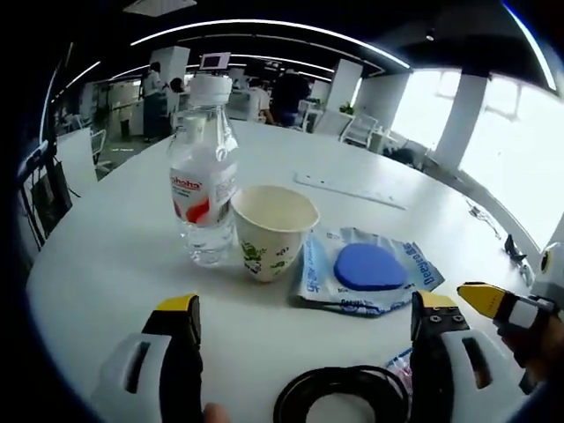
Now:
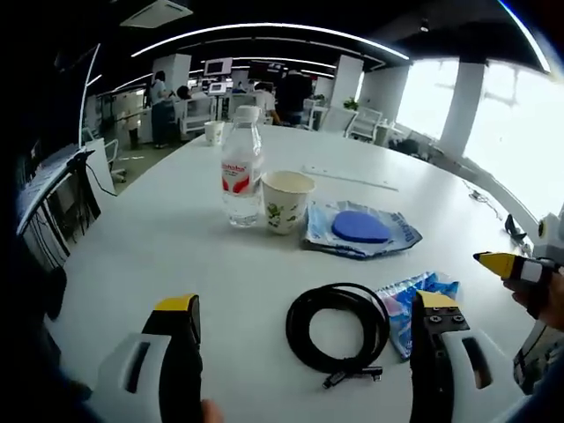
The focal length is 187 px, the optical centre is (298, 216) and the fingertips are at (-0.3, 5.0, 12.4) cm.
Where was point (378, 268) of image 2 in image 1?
[393, 326]
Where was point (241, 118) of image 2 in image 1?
[202, 97]
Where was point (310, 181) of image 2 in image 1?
[307, 204]
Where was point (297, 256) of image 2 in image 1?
[286, 315]
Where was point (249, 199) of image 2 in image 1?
[214, 230]
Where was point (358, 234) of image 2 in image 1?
[368, 280]
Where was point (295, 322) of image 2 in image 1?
[286, 420]
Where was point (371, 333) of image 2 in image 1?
[385, 419]
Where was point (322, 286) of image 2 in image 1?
[325, 368]
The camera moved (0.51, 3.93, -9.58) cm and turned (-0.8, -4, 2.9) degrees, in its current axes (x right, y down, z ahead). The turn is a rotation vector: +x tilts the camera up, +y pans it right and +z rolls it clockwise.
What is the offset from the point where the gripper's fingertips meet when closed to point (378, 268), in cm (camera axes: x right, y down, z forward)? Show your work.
Match in image 1: (393, 326)
Lens distortion: too large to triangulate
Estimated depth ≈ 25.7 cm
Right of the camera ≈ 12.1 cm
Down from the camera ≈ 7.8 cm
From the fingertips = (right, down, depth) - fingertips = (12.1, 7.8, 25.7) - (-0.3, 5.0, 12.4) = (12.4, 2.8, 13.3) cm
Would closing now pinch that exact spot? no
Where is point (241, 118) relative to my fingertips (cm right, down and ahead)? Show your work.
Match in image 1: (202, 97)
Lens distortion: too large to triangulate
Estimated depth ≈ 19.4 cm
Right of the camera ≈ -6.9 cm
Down from the camera ≈ -11.8 cm
From the fingertips = (right, down, depth) - fingertips = (-6.9, -11.8, 19.4) - (-0.3, 5.0, 12.4) = (-6.6, -16.8, 7.0) cm
Would closing now pinch that exact spot? no
